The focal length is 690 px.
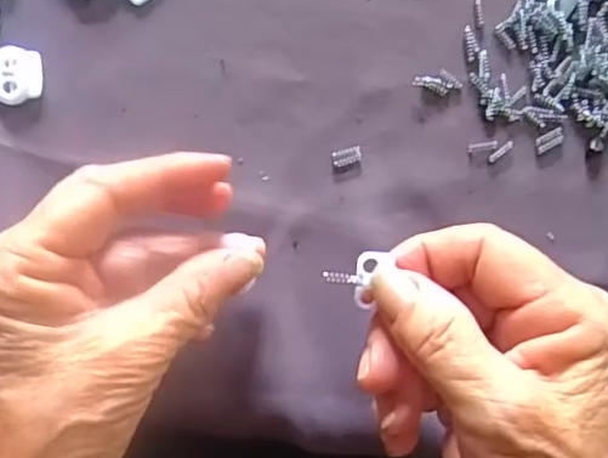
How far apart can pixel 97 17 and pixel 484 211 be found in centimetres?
17.5

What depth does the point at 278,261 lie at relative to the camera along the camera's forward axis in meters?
0.276

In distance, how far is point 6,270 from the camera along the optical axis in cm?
20.1

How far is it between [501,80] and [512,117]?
16 millimetres

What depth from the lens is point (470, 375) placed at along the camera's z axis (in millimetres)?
194

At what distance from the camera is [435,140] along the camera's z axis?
0.284 m

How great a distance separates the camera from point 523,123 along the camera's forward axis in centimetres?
28.5

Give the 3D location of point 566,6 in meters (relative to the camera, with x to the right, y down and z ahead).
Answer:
(0.109, -0.092, 0.285)

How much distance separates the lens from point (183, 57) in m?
0.281

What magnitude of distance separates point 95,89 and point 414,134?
130 millimetres

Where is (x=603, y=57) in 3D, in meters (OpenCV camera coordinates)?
(0.124, -0.071, 0.285)

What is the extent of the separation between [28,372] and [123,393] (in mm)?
27

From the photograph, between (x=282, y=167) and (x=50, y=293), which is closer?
(x=50, y=293)

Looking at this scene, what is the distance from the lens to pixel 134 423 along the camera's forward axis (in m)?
0.216

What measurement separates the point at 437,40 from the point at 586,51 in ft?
0.205

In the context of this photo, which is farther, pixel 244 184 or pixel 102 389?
pixel 244 184

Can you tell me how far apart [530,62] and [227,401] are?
0.184 metres

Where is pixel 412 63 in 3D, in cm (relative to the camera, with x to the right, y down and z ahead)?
(4.4, -6.8, 28.4)

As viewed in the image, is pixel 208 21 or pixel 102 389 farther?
pixel 208 21

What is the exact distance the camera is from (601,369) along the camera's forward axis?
20.0 centimetres

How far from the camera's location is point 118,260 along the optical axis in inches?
9.62
